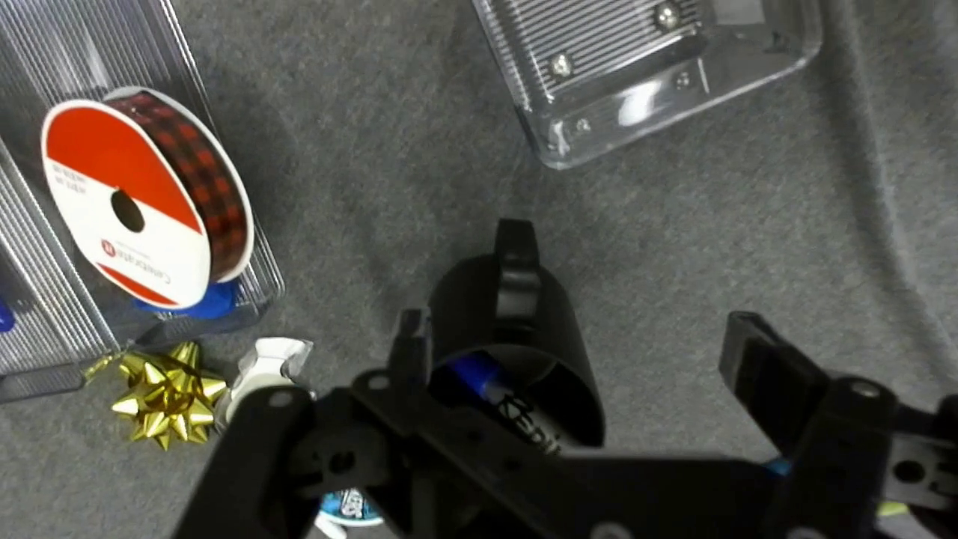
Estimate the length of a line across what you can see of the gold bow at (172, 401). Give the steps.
Actual size: about 6.7 cm
Opposite edges: (139, 352), (201, 443)
Size in pixels = sqrt((201 - 139)^2 + (443 - 352)^2) = 110 px
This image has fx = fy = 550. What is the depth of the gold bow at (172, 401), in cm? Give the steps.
Depth = focal length * actual size / size in pixels = 550 * 6.7 / 110 = 33.5 cm
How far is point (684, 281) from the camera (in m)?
0.299
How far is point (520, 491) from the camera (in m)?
0.078
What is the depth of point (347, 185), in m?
0.283
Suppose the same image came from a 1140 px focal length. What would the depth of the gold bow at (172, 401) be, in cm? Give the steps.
Depth = focal length * actual size / size in pixels = 1140 * 6.7 / 110 = 69.4 cm
